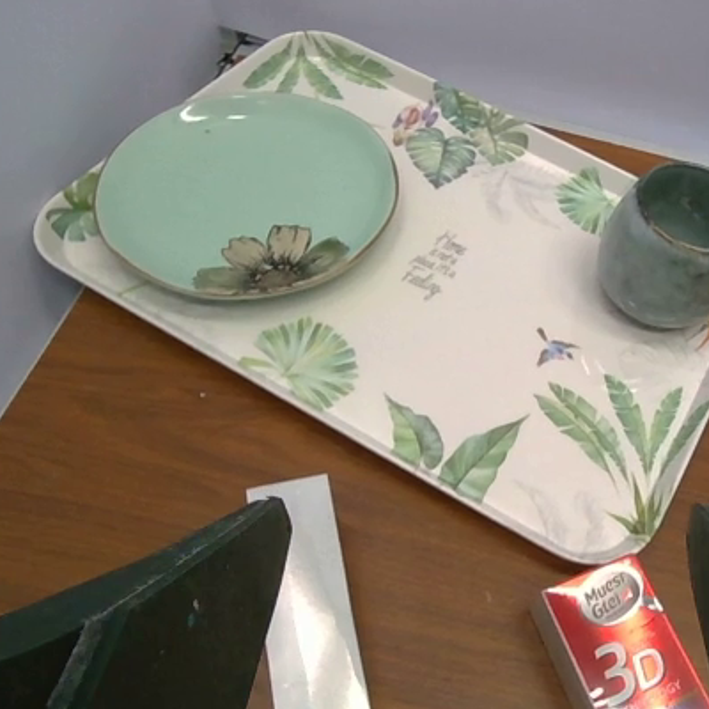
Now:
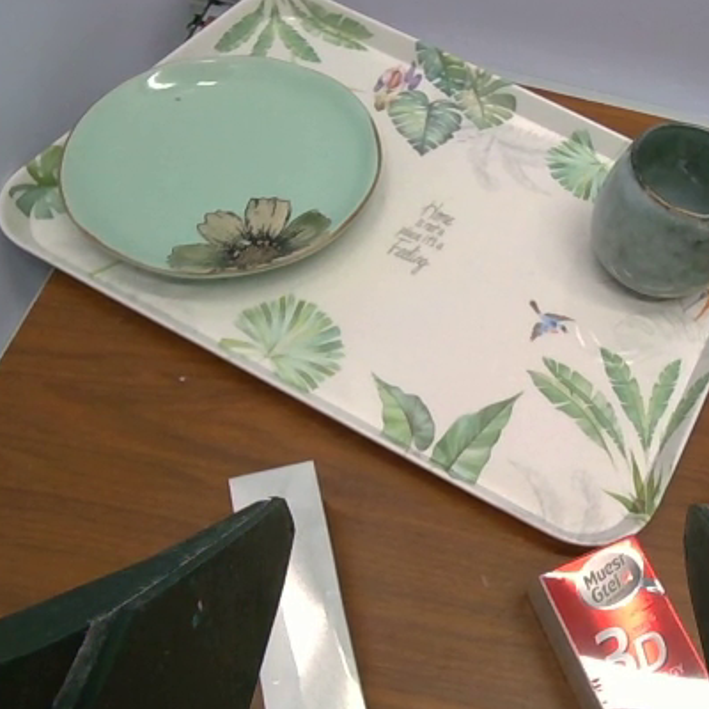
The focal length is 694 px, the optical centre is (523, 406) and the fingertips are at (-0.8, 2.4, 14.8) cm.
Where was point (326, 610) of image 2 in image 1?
[335, 620]
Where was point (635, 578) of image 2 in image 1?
[634, 596]
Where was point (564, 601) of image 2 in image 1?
[565, 616]
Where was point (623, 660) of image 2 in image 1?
[621, 674]
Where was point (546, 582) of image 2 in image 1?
[548, 597]
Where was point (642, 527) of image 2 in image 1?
[642, 547]
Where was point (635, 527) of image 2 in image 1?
[635, 547]
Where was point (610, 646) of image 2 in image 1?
[609, 660]
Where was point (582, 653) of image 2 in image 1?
[581, 667]
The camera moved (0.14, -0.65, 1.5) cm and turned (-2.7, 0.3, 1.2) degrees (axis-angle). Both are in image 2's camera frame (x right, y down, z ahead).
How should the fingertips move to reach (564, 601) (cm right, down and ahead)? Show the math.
Match in image 1: (565, 616)
Lens distortion: small
Without the rotation = (565, 616) rotated by (2.7, -0.3, -1.2) degrees = (565, 580)
Shift in y = 580 - 601 = -21 px
Pixels from centre = 580 - 406 = 174 px
Depth = (focal length * move down - pixels from centre * move ahead) / shift = (694 * (-0.65) - 174 * 1.5) / (-21) = (-451.1 - 261) / (-21) = -712.1 / (-21) = 33.9 cm
Right of the camera = (x - centre x) * depth / focal length = (564 - 523) * 33.9 / 694 = 2.0 cm
Down from the camera = (y - centre y) * depth / focal length = (601 - 406) * 33.9 / 694 = 9.5 cm
Offset = (right, down, depth) - fingertips = (2.0, 9.5, 33.9) - (-0.8, 2.4, 14.8) = (2.8, 7.1, 19.1) cm
Is that point where the fingertips would close? no
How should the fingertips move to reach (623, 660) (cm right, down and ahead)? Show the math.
Match in image 1: (621, 674)
Lens distortion: small
Without the rotation = (621, 674) rotated by (2.7, -0.3, -1.2) degrees = (621, 635)
Shift in y = 635 - 660 = -25 px
Pixels from centre = 635 - 406 = 229 px
Depth = (focal length * move down - pixels from centre * move ahead) / shift = (694 * (-0.65) - 229 * 1.5) / (-25) = (-451.1 - 343.5) / (-25) = -794.6 / (-25) = 31.8 cm
Right of the camera = (x - centre x) * depth / focal length = (623 - 523) * 31.8 / 694 = 4.6 cm
Down from the camera = (y - centre y) * depth / focal length = (660 - 406) * 31.8 / 694 = 11.6 cm
Offset = (right, down, depth) - fingertips = (4.6, 11.6, 31.8) - (-0.8, 2.4, 14.8) = (5.4, 9.2, 17.0) cm
Is that point where the fingertips would close? no
